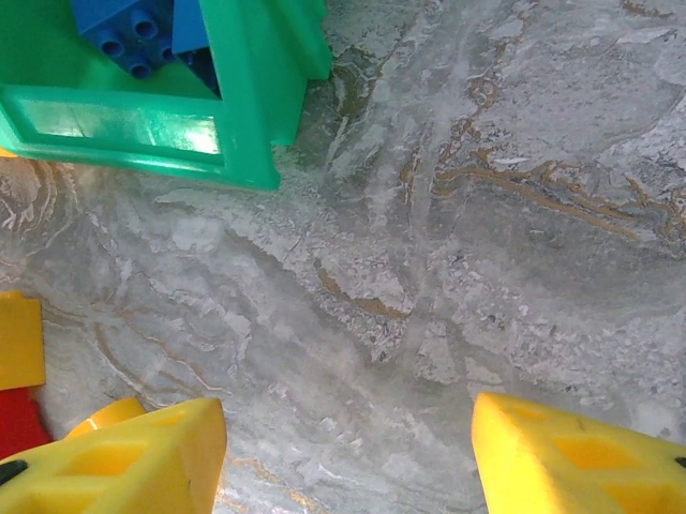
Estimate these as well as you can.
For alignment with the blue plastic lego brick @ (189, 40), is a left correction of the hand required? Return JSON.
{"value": true}
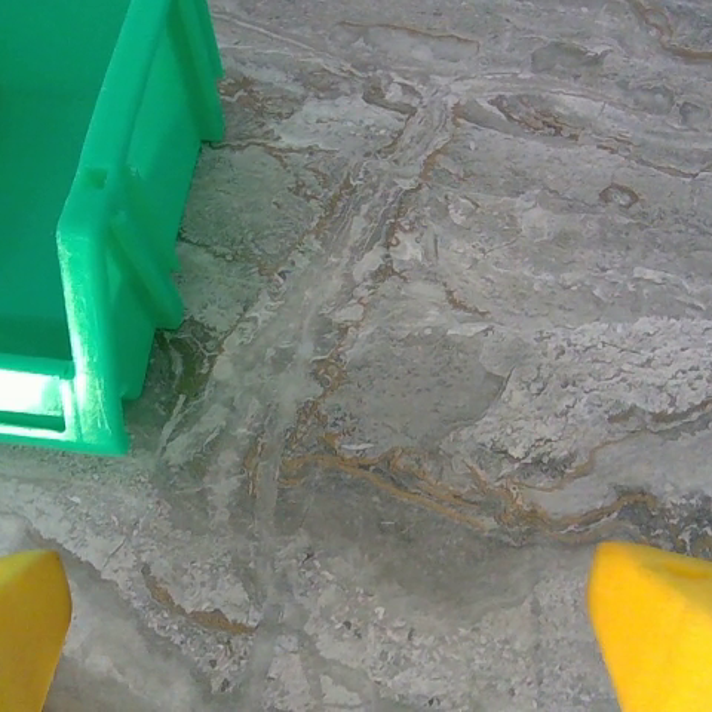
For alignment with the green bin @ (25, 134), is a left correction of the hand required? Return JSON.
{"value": true}
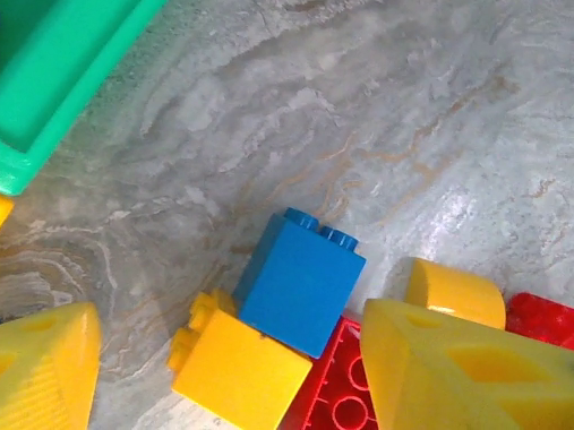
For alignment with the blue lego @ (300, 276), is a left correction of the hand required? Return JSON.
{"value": false}
